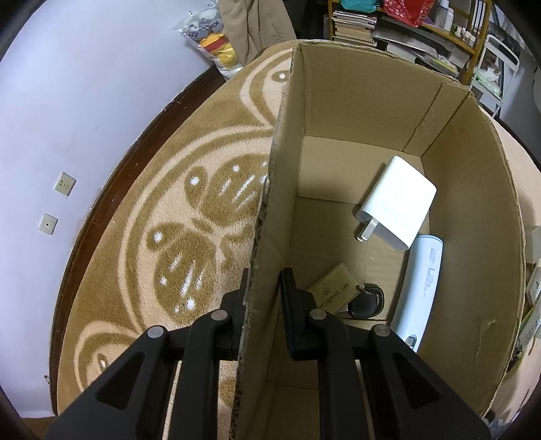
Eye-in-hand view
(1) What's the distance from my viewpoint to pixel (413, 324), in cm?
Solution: about 11.2 centimetres
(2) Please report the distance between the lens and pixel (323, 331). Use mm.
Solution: about 67 millimetres
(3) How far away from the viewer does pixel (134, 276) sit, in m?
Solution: about 0.203 metres
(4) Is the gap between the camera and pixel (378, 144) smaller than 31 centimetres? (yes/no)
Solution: yes
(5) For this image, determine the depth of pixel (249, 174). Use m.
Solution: about 0.215 metres
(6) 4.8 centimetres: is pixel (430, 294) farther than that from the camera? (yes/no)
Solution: yes
